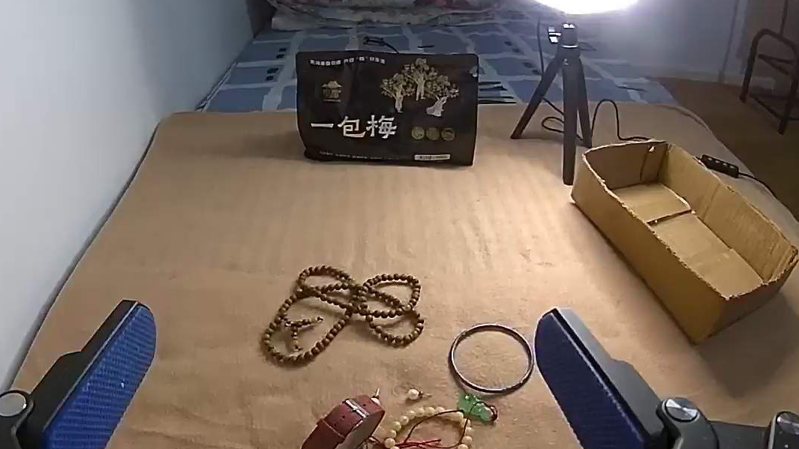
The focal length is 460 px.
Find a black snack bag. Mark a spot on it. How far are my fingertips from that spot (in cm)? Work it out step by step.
Where the fingertips would meet: pixel (340, 297), depth ≈ 13.1 cm
Black snack bag: pixel (399, 108), depth ≈ 58.2 cm
Forward = object depth - fingertip depth = 58.2 - 13.1 = 45.1 cm
Right of the fingertips ≈ 7.5 cm
Down from the fingertips ≈ -12.3 cm
Straight-line distance = sqrt(forward^2 + right^2 + down^2) = sqrt(45.1^2 + 7.5^2 + (-12.3)^2) = 47.3 cm
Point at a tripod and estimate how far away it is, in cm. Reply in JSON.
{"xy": [566, 61], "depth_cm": 53.2}
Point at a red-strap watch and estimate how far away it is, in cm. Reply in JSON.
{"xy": [337, 443], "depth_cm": 25.2}
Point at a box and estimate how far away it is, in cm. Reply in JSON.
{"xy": [695, 240], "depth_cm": 41.6}
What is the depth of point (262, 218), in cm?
51.9
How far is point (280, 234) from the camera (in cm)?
49.4
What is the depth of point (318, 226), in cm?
50.3
